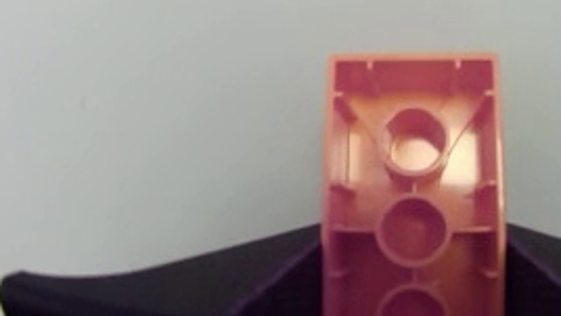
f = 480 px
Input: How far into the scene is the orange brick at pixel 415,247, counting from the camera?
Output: Approximately 90 millimetres
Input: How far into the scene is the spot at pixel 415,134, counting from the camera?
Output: Approximately 95 millimetres
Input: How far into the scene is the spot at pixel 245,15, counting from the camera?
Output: Approximately 124 millimetres
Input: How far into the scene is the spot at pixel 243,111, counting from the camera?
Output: Approximately 133 millimetres
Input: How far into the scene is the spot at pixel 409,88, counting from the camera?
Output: Approximately 95 millimetres
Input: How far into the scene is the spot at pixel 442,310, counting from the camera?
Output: Approximately 87 millimetres
